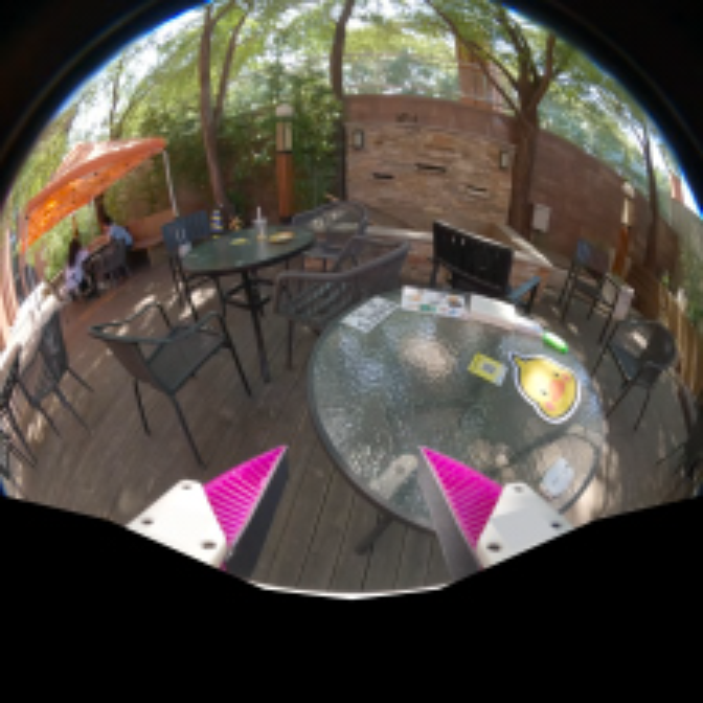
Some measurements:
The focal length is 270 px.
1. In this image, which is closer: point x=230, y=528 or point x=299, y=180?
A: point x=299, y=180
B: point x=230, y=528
B
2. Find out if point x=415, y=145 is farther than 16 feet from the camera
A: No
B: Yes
A
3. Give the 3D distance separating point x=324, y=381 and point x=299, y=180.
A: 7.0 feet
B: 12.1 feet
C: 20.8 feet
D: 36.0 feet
B
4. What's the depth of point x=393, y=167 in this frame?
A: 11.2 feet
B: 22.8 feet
A
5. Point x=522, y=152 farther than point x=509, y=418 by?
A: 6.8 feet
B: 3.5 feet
A
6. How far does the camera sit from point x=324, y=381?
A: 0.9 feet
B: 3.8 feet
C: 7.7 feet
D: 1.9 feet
D
